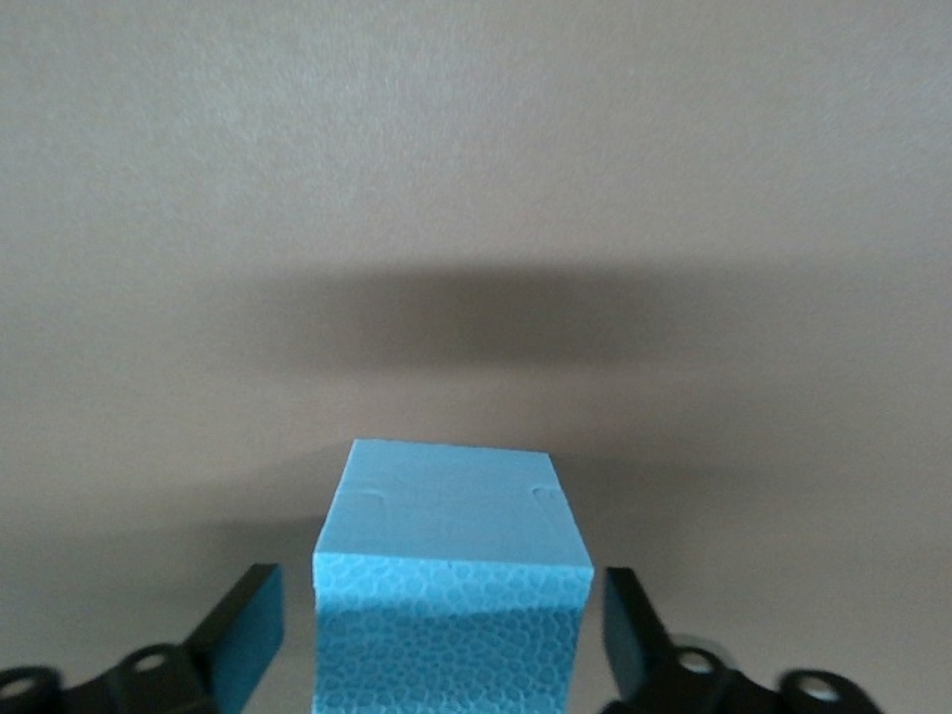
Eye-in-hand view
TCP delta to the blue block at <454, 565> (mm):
right 5; up 22; back 39
